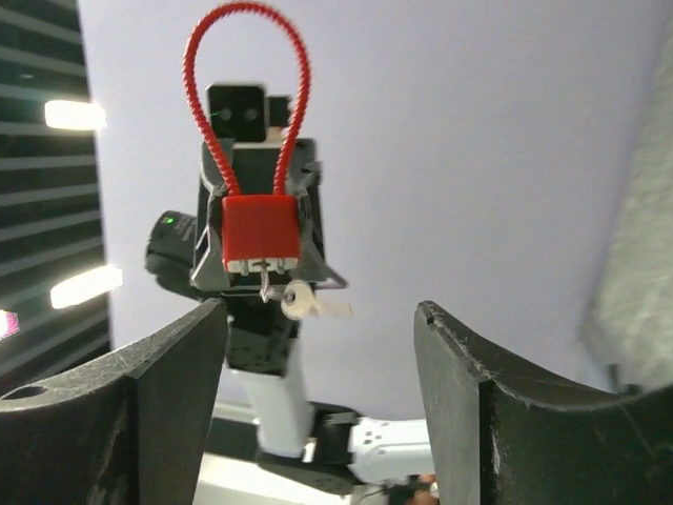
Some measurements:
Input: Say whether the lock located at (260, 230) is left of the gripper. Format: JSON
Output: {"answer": true}
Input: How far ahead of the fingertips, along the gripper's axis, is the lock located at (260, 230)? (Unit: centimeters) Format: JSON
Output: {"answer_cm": 5.2}
